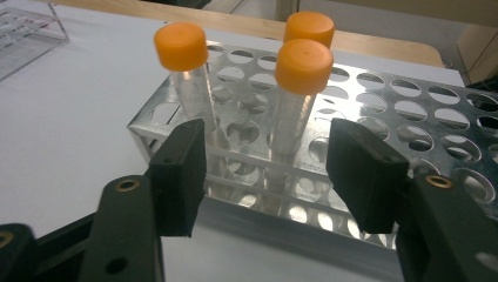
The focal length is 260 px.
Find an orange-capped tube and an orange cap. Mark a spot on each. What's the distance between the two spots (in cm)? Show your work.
Orange-capped tube: at (310, 26), depth: about 10.6 cm
Orange cap: at (180, 38), depth: about 10.0 cm
Difference in the image plane: about 5.3 cm
Depth difference = 10.6 - 10.0 = 0.6 cm
Straight-line distance = sqrt(difference in the image plane^2 + depth difference^2) = sqrt(5.3^2 + 0.6^2) = 5.3 cm
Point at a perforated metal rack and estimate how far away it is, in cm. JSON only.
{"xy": [435, 119], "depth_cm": 15.0}
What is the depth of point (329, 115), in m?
0.152
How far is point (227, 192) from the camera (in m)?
0.176
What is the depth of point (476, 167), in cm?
12.8
